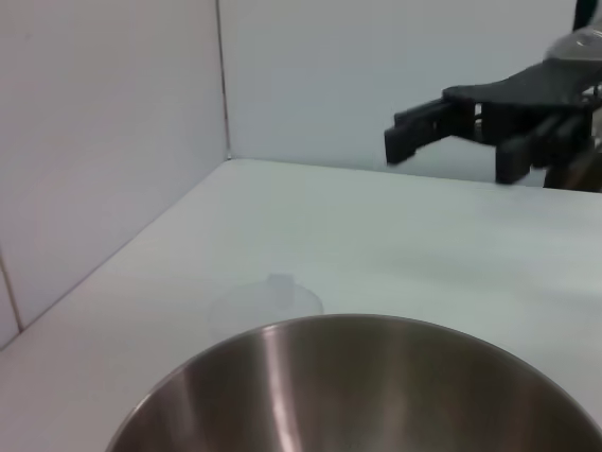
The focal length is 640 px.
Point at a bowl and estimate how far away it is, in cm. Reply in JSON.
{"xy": [265, 393], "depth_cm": 36.2}
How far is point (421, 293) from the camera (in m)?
0.563
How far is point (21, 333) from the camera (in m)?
0.513
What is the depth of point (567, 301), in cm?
55.1
